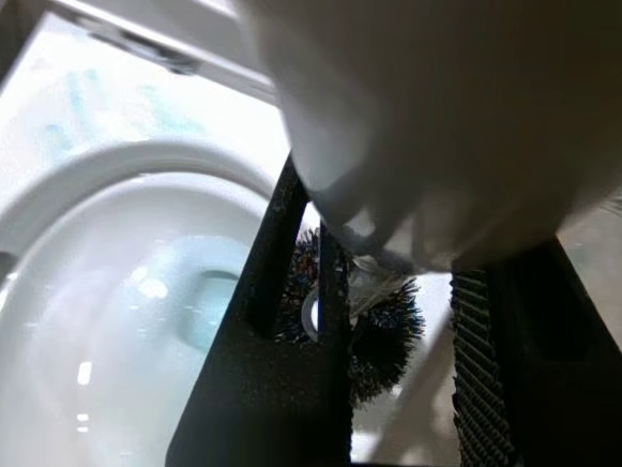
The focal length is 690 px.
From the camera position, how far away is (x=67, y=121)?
1.843 ft

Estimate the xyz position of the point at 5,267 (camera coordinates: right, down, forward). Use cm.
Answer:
(-25.8, 2.7, 59.4)

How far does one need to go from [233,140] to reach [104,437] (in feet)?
0.99

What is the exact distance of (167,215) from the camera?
2.131 feet

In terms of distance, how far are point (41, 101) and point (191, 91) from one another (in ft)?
0.42

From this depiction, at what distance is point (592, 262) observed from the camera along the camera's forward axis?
0.91 metres

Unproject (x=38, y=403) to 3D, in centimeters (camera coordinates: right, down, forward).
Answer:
(-24.2, 14.9, 63.1)

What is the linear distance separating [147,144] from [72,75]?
0.293 feet

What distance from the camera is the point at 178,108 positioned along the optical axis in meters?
0.56

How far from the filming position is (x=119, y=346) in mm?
674

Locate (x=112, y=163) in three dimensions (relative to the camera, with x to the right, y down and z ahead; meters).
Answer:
(-0.166, -0.060, 0.579)

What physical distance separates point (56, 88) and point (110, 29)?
7.0 centimetres

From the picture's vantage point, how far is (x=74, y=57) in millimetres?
575

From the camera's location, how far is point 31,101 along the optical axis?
0.57 meters

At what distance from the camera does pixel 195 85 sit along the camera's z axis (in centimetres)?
55.7

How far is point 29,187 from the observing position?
1.818 ft
